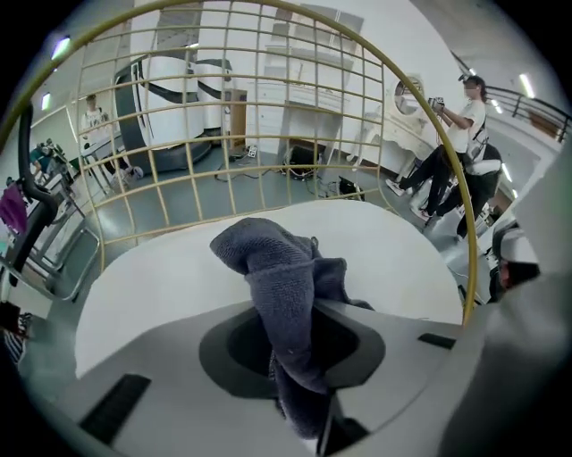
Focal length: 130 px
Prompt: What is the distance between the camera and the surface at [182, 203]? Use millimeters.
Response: 781 millimetres

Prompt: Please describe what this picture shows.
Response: A gripper holds a dark grey-blue cloth in front of a yellow wire grid, with people and equipment in a bright indoor room behind it.

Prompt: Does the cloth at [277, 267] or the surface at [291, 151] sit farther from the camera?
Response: The surface at [291, 151]

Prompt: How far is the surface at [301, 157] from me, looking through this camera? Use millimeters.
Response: 1297 millimetres

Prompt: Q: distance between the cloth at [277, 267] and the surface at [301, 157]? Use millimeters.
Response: 1459 millimetres

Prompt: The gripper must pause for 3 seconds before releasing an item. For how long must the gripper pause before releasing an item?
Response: The gripper must pause for 3 seconds.

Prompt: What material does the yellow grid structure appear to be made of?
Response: Coated metal wire

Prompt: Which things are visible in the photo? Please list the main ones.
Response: Cloth, wire basket, gripper, people, machines

